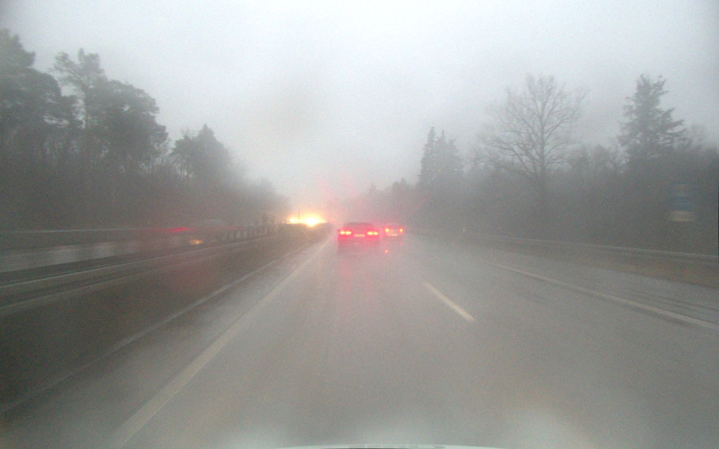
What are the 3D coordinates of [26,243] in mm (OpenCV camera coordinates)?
(-3804, 238, 6783)

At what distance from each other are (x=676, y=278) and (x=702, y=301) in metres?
0.93

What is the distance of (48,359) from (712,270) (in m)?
18.6

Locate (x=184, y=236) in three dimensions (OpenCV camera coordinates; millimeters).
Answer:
(-4346, 358, 14510)

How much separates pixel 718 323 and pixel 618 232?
3.78 metres

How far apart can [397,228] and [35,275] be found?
147ft

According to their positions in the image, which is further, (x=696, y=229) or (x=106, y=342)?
(x=696, y=229)

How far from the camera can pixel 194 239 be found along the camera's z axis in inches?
583

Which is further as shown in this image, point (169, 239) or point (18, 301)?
point (169, 239)

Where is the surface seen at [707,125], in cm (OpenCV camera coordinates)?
(1038, -275, 1833)

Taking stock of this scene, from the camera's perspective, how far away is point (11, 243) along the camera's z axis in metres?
6.61

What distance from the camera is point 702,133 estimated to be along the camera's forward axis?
18384 mm

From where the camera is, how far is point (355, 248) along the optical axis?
2523 cm

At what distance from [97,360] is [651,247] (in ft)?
57.0

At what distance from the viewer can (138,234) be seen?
10847mm

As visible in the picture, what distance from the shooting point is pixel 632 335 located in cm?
1897

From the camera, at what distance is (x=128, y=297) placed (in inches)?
362

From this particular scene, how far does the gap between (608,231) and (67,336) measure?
17.2 meters

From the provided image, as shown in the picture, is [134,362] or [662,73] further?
[662,73]

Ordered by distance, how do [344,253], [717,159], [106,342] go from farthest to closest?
[344,253]
[717,159]
[106,342]

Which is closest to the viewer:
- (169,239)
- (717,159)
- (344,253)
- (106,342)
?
(106,342)

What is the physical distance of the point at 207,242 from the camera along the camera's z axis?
661 inches

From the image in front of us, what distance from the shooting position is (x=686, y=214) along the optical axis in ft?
61.1
